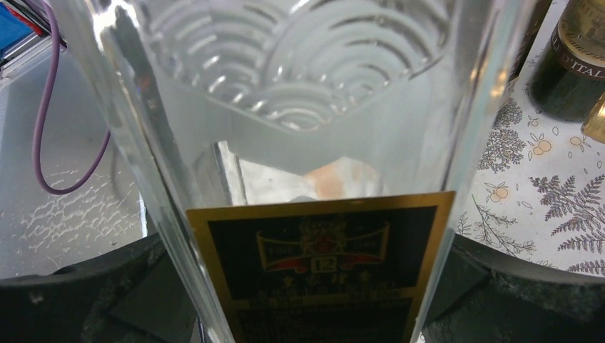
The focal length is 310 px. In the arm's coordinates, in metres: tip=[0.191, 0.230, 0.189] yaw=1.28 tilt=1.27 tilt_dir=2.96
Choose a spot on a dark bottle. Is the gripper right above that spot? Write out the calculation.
Dark bottle: pixel (568, 78)
Spot straight below the gripper: (303, 212)
Error right in the picture ≈ 0.179 m
Error up in the picture ≈ 0.120 m
Picture right, in the arm's axes = (cos(yaw), sin(yaw)) = (cos(1.28), sin(1.28)) = (0.287, 0.958)
Picture up, in the arm's axes = (-sin(yaw), cos(yaw)) = (-0.958, 0.287)
Move = error right · picture right + error up · picture up = 0.179 · (0.287, 0.958) + 0.120 · (-0.958, 0.287) = (-0.064, 0.206) m
Goal = tip + move = (0.191, 0.230) + (-0.064, 0.206) = (0.127, 0.436) m
Distance to move = √((-0.064)² + 0.206²) = 0.216 m
Lined up (within 0.02 m)? 0.216 ≥ 0.02, so no
